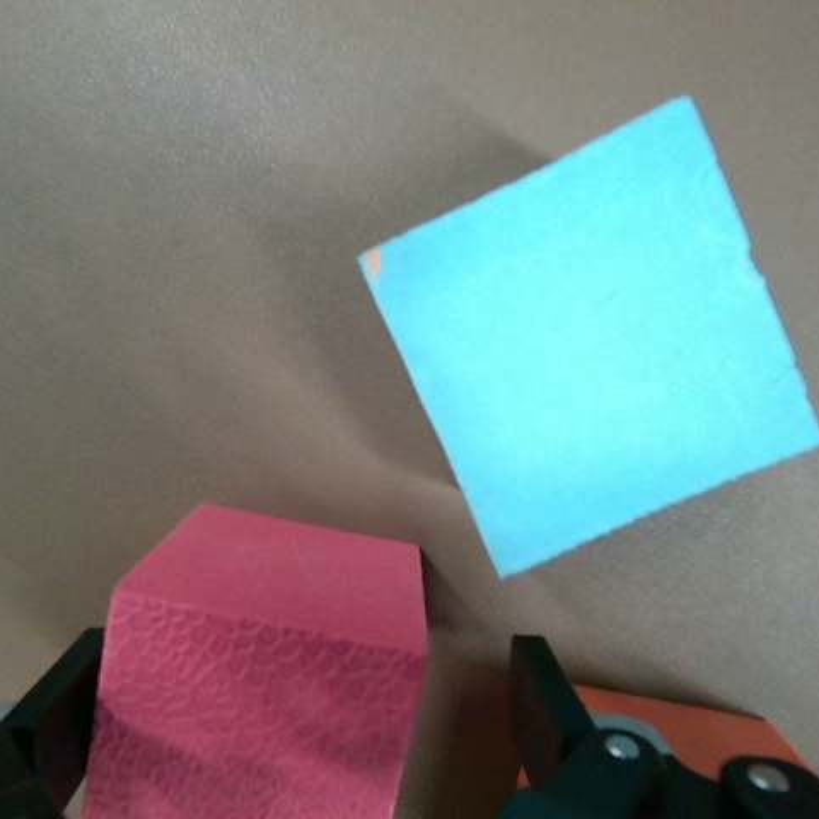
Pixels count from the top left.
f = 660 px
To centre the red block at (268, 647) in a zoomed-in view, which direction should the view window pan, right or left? left
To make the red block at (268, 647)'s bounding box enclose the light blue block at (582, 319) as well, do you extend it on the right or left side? right
